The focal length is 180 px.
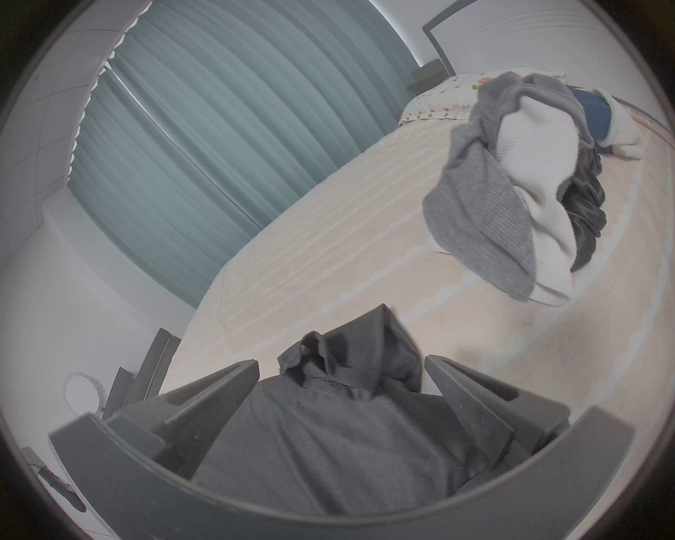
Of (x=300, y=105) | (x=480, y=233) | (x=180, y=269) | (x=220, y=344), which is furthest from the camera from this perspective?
(x=180, y=269)

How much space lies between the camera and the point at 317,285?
313 mm

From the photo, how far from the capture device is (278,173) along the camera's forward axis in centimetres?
118.9

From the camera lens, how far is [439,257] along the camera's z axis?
196 millimetres

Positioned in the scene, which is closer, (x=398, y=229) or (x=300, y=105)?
(x=398, y=229)

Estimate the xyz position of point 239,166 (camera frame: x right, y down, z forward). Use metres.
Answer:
(-0.714, -0.758, 1.124)

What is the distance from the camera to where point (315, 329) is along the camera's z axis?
24.6 cm

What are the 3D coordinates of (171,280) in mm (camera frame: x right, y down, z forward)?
(-1910, 118, 1658)

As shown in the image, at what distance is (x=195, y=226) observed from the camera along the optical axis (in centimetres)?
133.7

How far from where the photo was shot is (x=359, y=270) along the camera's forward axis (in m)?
0.270

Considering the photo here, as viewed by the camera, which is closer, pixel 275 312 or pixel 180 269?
pixel 275 312

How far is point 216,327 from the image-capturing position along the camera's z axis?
51.8 centimetres

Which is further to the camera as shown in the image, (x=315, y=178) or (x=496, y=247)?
(x=315, y=178)

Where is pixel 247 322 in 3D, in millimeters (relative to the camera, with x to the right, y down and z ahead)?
(-210, 121, 394)

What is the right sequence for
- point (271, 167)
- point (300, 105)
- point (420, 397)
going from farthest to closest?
point (271, 167), point (300, 105), point (420, 397)

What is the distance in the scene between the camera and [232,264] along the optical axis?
42.22 inches

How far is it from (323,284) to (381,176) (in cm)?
36.0

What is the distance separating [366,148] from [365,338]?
4.427 feet

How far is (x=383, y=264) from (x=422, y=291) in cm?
7.6

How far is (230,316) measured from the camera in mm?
499

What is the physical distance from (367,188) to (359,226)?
179mm

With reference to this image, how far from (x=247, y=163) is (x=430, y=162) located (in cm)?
126.9

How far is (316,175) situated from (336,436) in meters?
1.384
